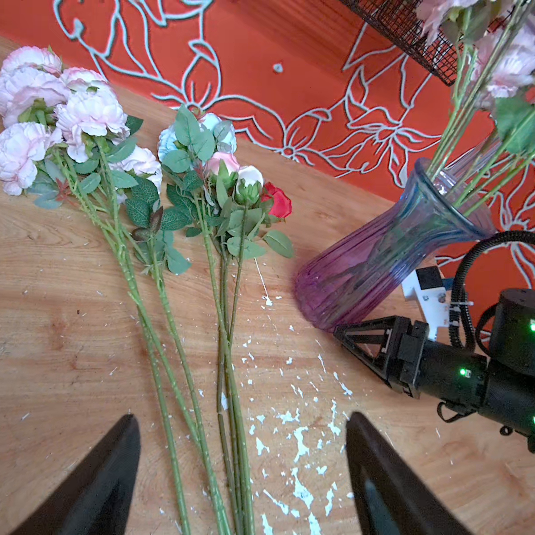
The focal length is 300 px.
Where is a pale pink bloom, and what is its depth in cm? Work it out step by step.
Location: (21, 146)
Edges: (1, 180), (37, 123)
Span in the image = √((37 - 1)² + (180 - 123)²) = 67 px
Physical span ≈ 6.3 cm
Distance from the camera = focal length × physical span / span in the image = 300 × 6.3 / 67 = 28.2 cm
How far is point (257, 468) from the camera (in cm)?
28.3
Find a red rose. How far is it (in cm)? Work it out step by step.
Location: (282, 207)
Edges: (264, 188), (287, 216)
Span in the image = √((287 - 264)² + (216 - 188)²) = 36 px
Physical span ≈ 5.7 cm
Distance from the camera = focal length × physical span / span in the image = 300 × 5.7 / 36 = 47.5 cm
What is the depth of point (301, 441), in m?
0.318
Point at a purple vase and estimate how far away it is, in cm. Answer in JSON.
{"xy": [356, 272], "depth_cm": 38.3}
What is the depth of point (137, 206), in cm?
34.2
